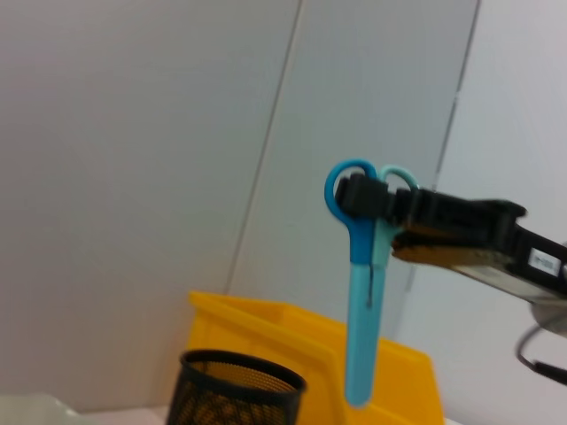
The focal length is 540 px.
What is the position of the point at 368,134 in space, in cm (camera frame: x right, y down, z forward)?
(12.4, -11.0, 73.4)

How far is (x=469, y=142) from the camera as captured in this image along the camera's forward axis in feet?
2.87

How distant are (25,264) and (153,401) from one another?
20.0 centimetres

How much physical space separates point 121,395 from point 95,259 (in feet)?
0.45

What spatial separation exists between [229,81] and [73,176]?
185mm

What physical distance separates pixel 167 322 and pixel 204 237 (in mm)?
91

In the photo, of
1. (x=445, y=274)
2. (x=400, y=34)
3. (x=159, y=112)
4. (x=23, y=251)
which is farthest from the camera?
(x=445, y=274)

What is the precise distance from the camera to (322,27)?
0.63 metres

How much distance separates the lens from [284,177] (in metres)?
0.62

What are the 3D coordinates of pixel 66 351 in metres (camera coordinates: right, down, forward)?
(-0.177, 0.115, 0.457)

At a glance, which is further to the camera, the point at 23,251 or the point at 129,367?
the point at 129,367

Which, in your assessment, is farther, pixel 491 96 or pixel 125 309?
pixel 491 96

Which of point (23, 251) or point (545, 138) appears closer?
point (23, 251)

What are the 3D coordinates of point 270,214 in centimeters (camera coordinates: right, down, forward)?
(-0.8, 0.0, 61.5)

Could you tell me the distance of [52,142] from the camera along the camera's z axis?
420 millimetres

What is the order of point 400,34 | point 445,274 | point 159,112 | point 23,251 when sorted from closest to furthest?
point 23,251 → point 159,112 → point 400,34 → point 445,274

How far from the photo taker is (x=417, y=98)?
0.81 metres

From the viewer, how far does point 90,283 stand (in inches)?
18.23

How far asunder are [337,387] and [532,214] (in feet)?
1.78

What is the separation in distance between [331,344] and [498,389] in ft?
1.25

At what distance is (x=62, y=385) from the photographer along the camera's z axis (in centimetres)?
46.0

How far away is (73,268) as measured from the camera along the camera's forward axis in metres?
0.45

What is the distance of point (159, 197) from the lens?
50.1cm
